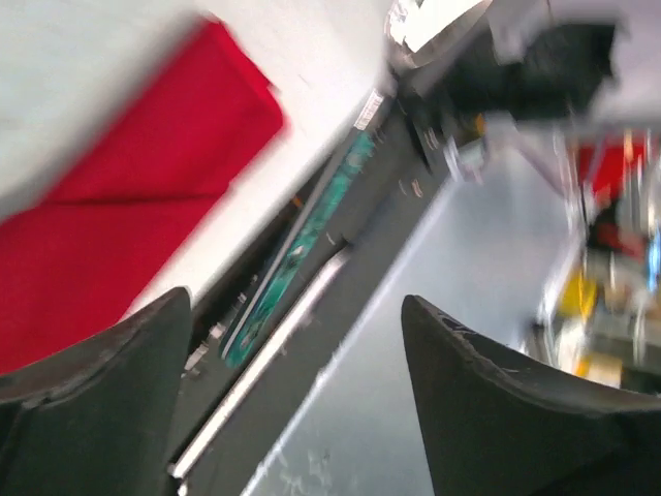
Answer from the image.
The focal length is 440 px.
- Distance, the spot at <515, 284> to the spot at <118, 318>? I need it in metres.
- 0.632 metres
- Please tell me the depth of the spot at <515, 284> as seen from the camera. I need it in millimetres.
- 719 millimetres
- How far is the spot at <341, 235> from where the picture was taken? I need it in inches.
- 15.6 inches
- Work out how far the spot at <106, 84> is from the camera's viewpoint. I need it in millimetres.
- 239 millimetres
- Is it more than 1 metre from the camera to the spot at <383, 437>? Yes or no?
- No
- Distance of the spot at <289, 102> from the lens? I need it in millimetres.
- 338 millimetres
